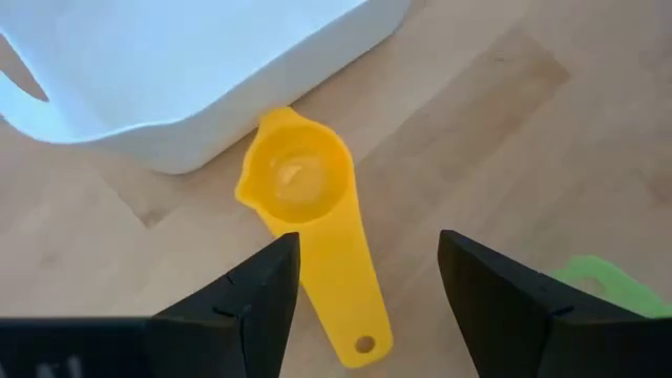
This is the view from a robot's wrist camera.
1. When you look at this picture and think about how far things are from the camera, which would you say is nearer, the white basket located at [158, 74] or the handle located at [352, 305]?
The handle is nearer the lens.
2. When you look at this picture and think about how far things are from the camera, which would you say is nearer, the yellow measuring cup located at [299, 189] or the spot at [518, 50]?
The yellow measuring cup located at [299, 189] is nearer the lens.
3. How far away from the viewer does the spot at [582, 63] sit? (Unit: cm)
It's 23.0cm away.
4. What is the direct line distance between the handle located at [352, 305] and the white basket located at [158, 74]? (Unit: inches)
~6.6in
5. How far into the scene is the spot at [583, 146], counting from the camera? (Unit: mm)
215mm, roughly.
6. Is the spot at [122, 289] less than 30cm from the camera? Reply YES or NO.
YES
